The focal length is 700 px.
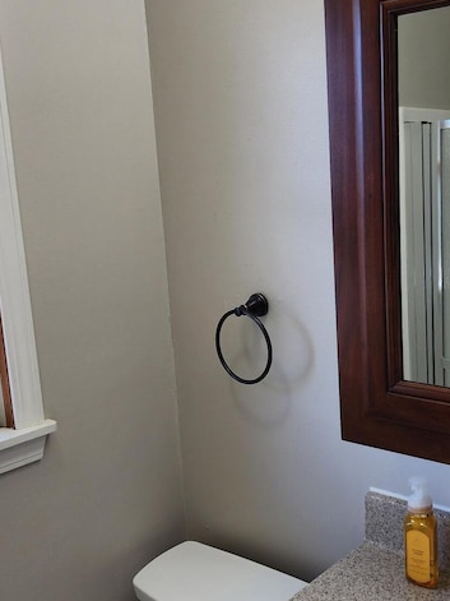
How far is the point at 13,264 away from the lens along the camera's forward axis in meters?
1.45

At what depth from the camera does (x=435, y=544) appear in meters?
1.20

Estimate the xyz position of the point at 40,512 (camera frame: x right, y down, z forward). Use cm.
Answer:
(-39, 45, 154)

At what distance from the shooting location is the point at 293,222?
144 centimetres

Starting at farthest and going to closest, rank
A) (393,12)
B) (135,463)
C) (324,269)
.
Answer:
(135,463)
(324,269)
(393,12)

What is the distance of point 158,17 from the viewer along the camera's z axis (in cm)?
161

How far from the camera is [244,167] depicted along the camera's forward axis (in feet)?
4.93

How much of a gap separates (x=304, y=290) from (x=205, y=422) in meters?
0.47

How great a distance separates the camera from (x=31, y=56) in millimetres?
1455

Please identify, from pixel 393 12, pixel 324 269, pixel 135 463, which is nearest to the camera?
pixel 393 12

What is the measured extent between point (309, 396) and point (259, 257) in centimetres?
32

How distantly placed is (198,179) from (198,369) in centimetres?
45

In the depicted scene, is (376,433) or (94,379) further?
(94,379)

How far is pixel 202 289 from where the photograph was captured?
165 cm

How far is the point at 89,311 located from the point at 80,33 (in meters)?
0.59

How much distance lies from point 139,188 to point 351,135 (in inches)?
24.9

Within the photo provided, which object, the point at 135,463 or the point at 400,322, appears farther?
the point at 135,463

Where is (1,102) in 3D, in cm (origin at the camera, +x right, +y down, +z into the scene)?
(-43, -38, 141)

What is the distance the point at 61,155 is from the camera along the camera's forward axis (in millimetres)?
1517

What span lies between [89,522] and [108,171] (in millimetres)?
795

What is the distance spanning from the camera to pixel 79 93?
5.04ft

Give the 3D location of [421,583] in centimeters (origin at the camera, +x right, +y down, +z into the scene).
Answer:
(35, 51, 122)
